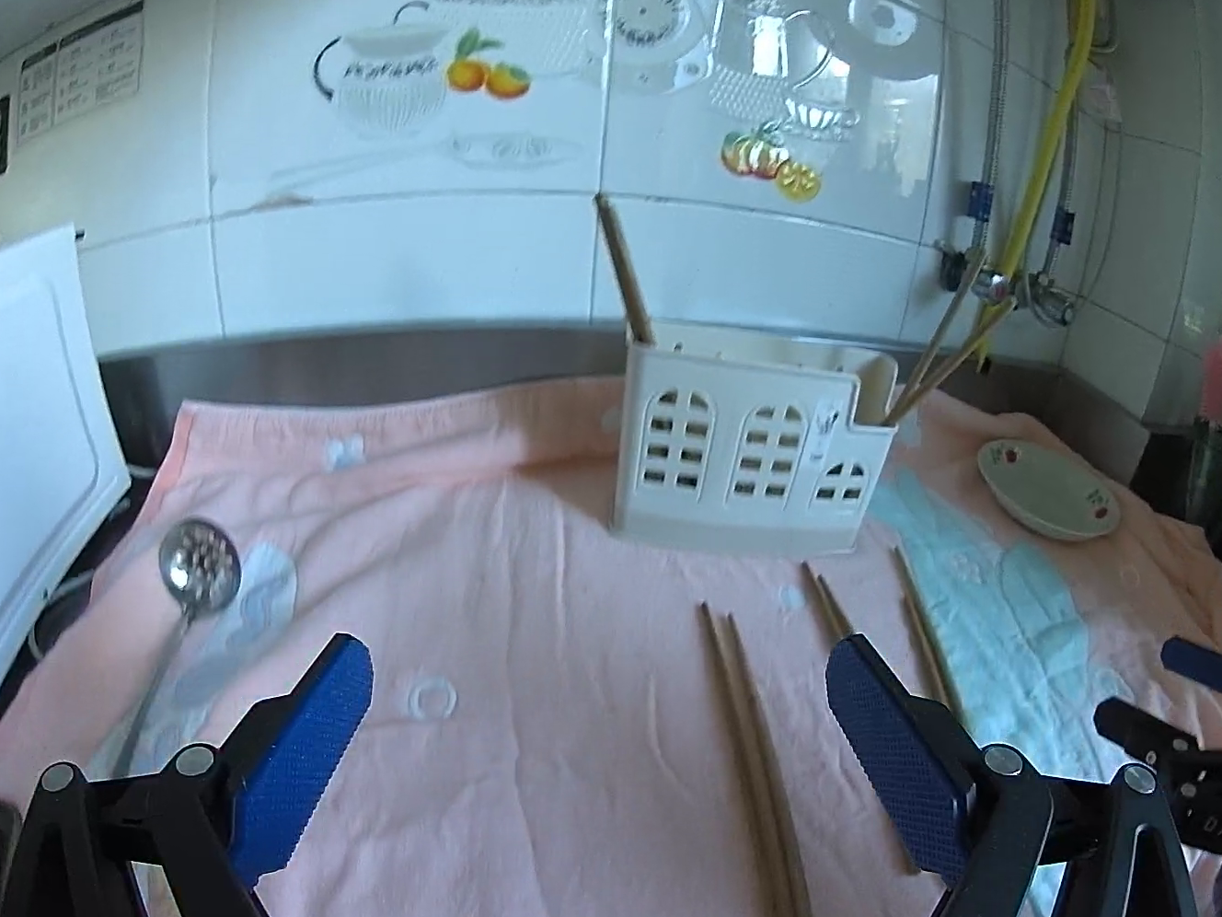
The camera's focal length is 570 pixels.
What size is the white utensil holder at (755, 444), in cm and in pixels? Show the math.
Real size ~ 15.8 cm
Edge pixels: (746, 554), (766, 334)
Size in the image = sqrt((766 - 746)**2 + (554 - 334)**2) = 221 px
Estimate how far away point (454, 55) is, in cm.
33.1
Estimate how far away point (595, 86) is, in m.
0.364
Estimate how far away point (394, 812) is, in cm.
21.4
